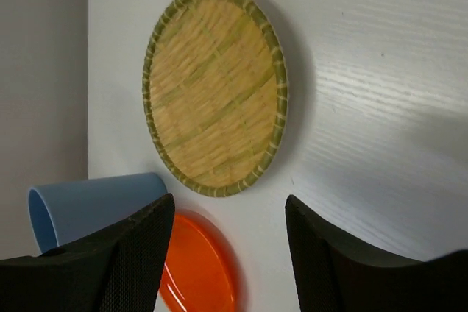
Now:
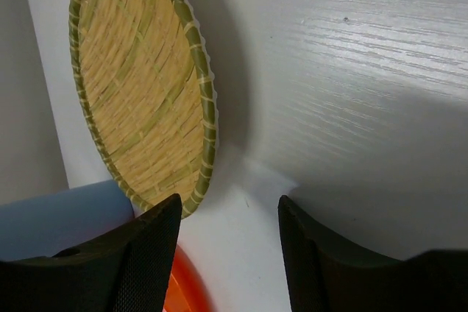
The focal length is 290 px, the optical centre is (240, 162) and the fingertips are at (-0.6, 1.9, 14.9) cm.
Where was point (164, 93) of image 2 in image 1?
[231, 97]
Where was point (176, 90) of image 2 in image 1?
[245, 94]
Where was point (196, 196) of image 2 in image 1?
[258, 170]
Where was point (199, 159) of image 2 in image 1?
[266, 142]
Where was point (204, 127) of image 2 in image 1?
[276, 117]
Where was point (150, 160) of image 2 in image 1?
[207, 149]
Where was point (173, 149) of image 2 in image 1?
[233, 139]
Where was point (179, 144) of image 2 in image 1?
[240, 135]
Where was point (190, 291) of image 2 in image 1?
[225, 267]
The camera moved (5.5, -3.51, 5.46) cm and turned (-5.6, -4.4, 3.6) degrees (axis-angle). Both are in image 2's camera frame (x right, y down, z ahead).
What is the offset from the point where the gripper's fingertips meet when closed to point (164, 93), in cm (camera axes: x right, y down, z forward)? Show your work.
Match in image 1: (231, 97)
Lens distortion: small
Corrected for the turn = (231, 97) rotated by (5.6, 4.4, -3.6) degrees = (248, 66)
Disparity in x = 248 − 164 = 84 px
Pixels from centre = 248 − 240 = 8 px
Depth = (focal length × move right − pixels from centre × move ahead) / disparity = (290 × 5.5 − 8 × 5.46) / 84 = (1595 − 43.68) / 84 = 1551.32 / 84 = 18.5 cm
Right of the camera = (x − centre x) × depth / focal length = (164 − 240) × 18.5 / 290 = -4.8 cm
Down from the camera = (y − centre y) × depth / focal length = (93 − 162) × 18.5 / 290 = -4.4 cm
From the fingertips = (right, down, depth) − fingertips = (-4.8, -4.4, 18.5) − (-0.6, 1.9, 14.9) = (-4.2, -6.3, 3.6) cm
Is that point where the fingertips would close? no
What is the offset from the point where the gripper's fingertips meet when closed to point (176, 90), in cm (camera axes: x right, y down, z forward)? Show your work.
Match in image 1: (245, 94)
Lens distortion: small
Corrected for the turn = (245, 94) rotated by (5.6, 4.4, -3.6) degrees = (262, 62)
Disparity in x = 262 − 176 = 86 px
Pixels from centre = 262 − 240 = 22 px
Depth = (focal length × move right − pixels from centre × move ahead) / disparity = (290 × 5.5 − 22 × 5.46) / 86 = (1595 − 120.12) / 86 = 1474.88 / 86 = 17.1 cm
Right of the camera = (x − centre x) × depth / focal length = (176 − 240) × 17.1 / 290 = -3.8 cm
Down from the camera = (y − centre y) × depth / focal length = (90 − 162) × 17.1 / 290 = -4.2 cm
From the fingertips = (right, down, depth) − fingertips = (-3.8, -4.2, 17.1) − (-0.6, 1.9, 14.9) = (-3.2, -6.1, 2.2) cm
Is that point where the fingertips would close? no
